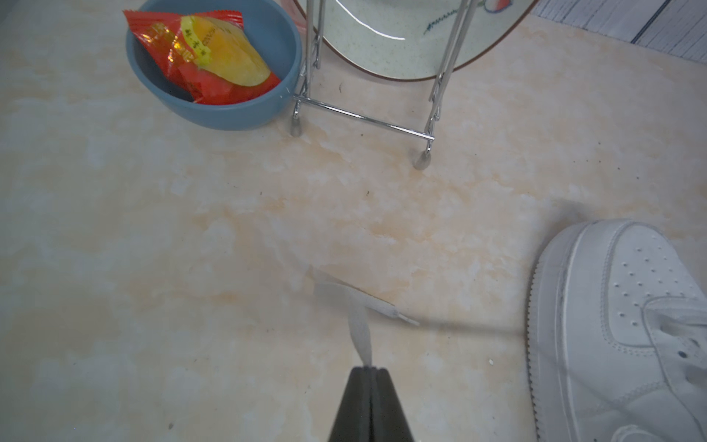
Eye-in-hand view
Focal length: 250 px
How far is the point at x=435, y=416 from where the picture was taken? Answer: 17.2 cm.
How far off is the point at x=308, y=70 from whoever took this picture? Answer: 18.6 cm.
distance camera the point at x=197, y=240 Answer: 17.9 cm.
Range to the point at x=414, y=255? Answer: 20.2 cm.
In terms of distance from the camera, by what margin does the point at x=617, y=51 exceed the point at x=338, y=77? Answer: 8.8 cm.
